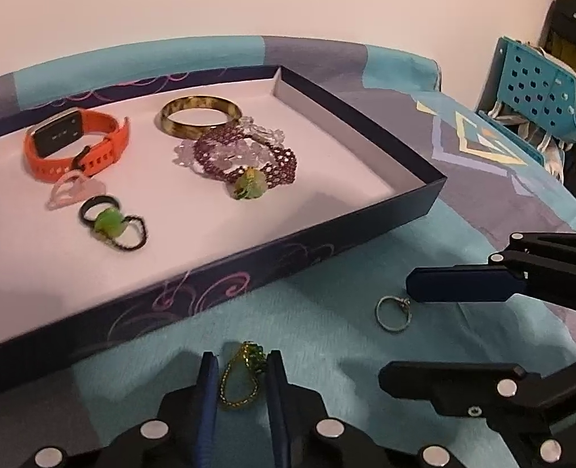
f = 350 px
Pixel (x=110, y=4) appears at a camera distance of 23.6 centimeters.
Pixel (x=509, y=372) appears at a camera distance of 9.2 centimeters.
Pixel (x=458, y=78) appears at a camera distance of 64.0 centimeters.
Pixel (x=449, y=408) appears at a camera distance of 10.0 centimeters.
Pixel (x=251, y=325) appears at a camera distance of 14.0 centimeters.
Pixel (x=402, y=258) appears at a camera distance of 18.9 centimeters.
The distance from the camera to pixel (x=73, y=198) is 16.3 centimeters.
